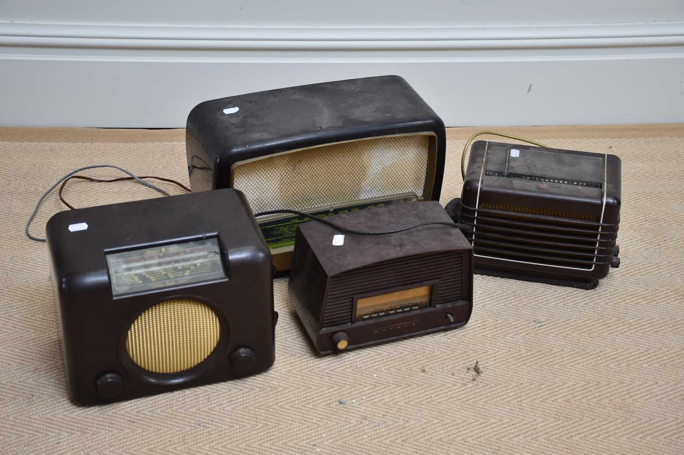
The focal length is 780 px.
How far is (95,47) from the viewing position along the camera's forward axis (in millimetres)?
1902

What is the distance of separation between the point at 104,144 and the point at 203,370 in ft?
2.91

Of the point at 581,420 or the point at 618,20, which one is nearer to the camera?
the point at 581,420

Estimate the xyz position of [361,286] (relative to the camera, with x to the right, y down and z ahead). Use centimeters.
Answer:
(3, 10, 131)

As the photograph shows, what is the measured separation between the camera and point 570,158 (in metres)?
1.55

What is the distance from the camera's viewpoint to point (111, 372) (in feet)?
3.99

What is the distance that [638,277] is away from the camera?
1.58 meters

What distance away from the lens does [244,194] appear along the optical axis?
4.51 feet

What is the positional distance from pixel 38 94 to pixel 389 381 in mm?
1214

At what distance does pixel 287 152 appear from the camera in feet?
4.53

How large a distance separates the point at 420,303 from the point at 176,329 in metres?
0.43

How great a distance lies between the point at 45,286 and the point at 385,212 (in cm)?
67

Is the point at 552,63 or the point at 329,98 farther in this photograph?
the point at 552,63

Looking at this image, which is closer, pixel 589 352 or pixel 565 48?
pixel 589 352

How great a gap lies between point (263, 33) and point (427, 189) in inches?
26.2

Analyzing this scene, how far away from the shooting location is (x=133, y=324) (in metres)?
1.18

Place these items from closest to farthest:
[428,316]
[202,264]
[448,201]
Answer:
[202,264] → [428,316] → [448,201]

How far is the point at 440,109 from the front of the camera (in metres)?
2.08

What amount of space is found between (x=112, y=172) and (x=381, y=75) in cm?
69

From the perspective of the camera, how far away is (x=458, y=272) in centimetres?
137

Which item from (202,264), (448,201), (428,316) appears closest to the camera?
(202,264)

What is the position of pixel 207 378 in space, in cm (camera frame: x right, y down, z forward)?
(-22, 25, 130)

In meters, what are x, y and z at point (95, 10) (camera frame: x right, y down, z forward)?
(-0.60, -0.52, 1.88)
